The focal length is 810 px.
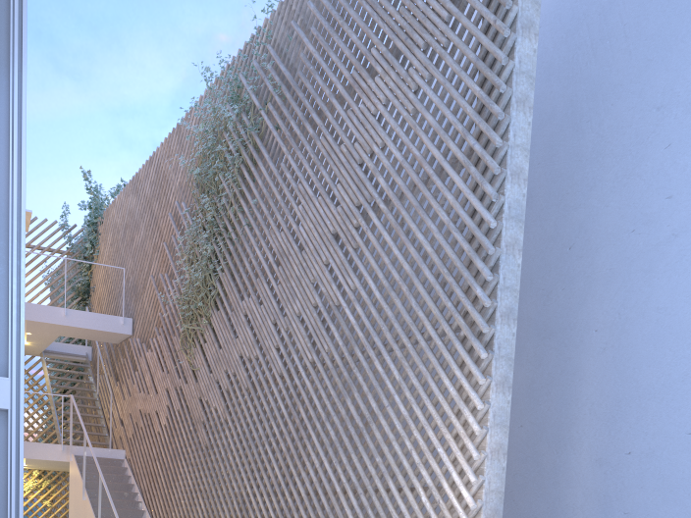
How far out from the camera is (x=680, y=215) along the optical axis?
14.3 ft

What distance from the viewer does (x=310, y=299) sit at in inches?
210

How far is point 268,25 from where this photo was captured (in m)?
6.57

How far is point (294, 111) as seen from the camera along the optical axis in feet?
20.1

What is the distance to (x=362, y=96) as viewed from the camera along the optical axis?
5.22 meters

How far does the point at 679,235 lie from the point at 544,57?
5.89 ft

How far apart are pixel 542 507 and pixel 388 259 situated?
5.41 feet

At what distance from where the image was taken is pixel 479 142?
14.1 ft

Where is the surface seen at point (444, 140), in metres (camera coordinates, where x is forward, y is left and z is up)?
(4.44, -0.46, 0.50)

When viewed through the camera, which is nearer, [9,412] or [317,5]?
[9,412]

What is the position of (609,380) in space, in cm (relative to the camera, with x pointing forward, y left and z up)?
(448, -140, -60)

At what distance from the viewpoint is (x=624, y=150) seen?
192 inches

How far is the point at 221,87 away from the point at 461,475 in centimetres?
436

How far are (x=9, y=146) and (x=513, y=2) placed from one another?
2606 millimetres

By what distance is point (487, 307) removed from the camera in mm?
3954

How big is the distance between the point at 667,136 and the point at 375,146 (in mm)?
1466

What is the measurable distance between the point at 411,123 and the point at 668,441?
2.04 meters

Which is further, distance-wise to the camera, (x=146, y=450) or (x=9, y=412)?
(x=146, y=450)

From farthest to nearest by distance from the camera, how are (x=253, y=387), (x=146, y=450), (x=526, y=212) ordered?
(x=146, y=450)
(x=253, y=387)
(x=526, y=212)

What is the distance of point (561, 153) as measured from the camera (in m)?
5.37

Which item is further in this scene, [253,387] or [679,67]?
[253,387]

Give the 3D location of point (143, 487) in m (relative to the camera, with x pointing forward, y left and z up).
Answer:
(7.73, 1.97, -2.04)

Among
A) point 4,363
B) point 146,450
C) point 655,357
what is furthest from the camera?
point 146,450
